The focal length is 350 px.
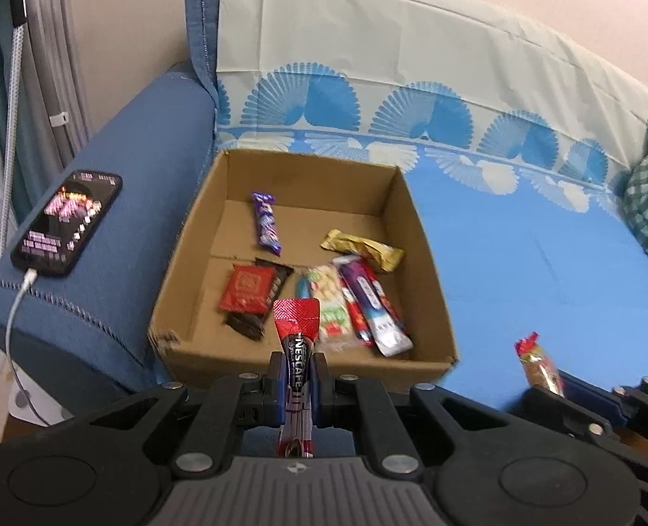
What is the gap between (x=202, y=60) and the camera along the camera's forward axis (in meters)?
0.642

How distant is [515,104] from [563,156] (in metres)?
0.234

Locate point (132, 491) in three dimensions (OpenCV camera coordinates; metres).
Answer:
(-0.032, 0.039, 0.044)

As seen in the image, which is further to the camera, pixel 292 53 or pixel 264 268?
pixel 292 53

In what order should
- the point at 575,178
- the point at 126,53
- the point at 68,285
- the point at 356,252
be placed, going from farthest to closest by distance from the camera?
the point at 575,178, the point at 126,53, the point at 356,252, the point at 68,285

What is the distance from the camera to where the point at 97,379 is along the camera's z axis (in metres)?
0.268

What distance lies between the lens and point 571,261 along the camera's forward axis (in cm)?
62.6

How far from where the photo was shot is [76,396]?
0.307 meters

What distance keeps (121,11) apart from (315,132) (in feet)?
2.195

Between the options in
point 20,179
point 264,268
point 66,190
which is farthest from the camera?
point 20,179

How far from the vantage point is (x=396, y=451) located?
6.1 centimetres

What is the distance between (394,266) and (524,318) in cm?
25.5

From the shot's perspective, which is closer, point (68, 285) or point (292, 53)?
point (68, 285)

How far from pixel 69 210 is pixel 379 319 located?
14.88 inches

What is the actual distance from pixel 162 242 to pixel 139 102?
1.154 feet

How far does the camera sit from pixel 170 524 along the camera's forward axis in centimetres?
3.9

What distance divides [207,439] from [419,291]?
1.216ft

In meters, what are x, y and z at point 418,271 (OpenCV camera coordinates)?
(0.115, 0.010, 0.414)

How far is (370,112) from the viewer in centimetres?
75.7

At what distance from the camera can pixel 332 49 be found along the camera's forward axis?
66.3 cm

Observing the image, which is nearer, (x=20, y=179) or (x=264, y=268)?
(x=264, y=268)

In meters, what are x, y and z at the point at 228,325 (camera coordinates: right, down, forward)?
(-0.113, 0.074, 0.401)

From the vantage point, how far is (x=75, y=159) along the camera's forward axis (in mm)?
388
